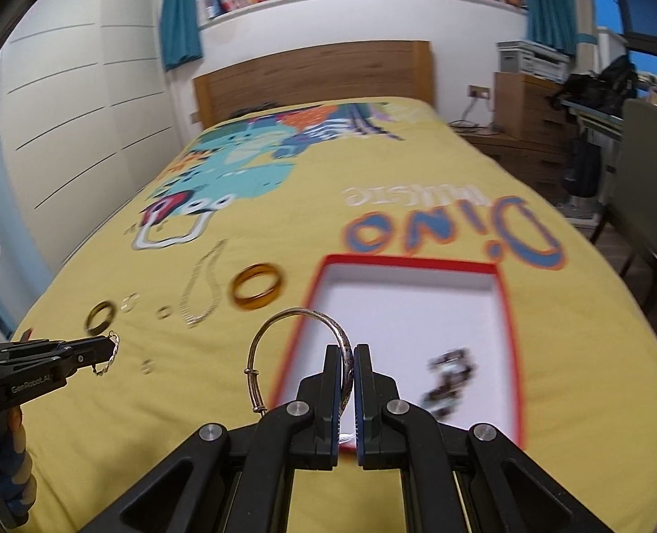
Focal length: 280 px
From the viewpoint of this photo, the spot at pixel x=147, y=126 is one hundred forty centimetres away.
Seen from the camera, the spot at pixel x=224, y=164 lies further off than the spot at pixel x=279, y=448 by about eighty-nine centimetres.
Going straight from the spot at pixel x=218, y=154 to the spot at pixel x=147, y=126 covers eighty-eight centimetres.
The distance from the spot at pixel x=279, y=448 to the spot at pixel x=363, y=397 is three centimetres.
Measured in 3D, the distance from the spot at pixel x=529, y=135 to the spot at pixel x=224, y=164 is one hundred sixty centimetres.
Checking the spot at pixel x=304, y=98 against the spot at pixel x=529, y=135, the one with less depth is the spot at pixel x=529, y=135.
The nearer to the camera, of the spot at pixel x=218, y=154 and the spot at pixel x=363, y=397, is the spot at pixel x=363, y=397.
